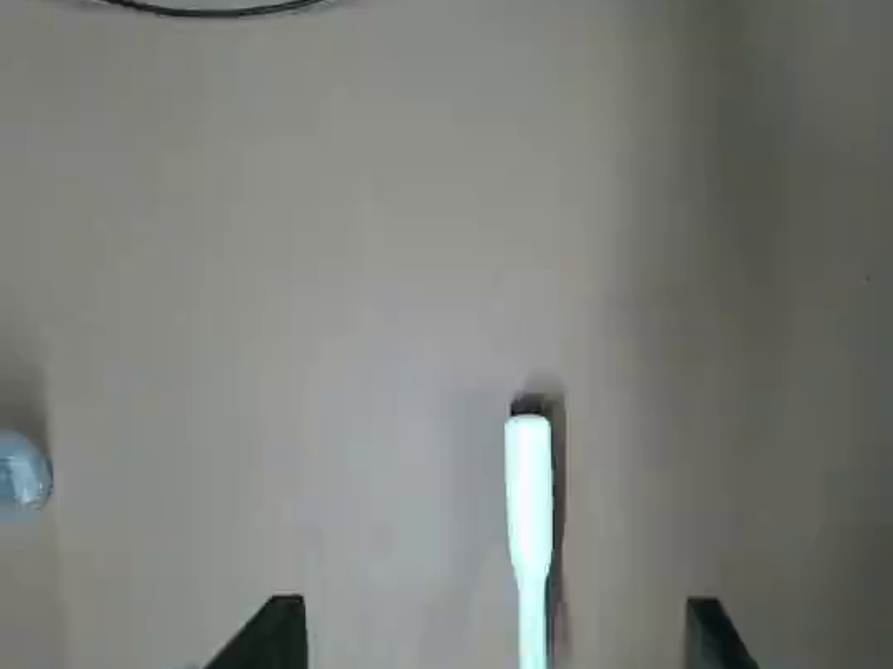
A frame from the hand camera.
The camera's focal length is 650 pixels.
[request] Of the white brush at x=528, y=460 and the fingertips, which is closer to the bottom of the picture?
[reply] the fingertips
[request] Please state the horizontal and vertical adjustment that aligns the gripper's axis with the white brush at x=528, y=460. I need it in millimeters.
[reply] 3 mm to the left / 50 mm down
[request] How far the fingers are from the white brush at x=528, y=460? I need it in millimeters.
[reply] roughly 387 mm
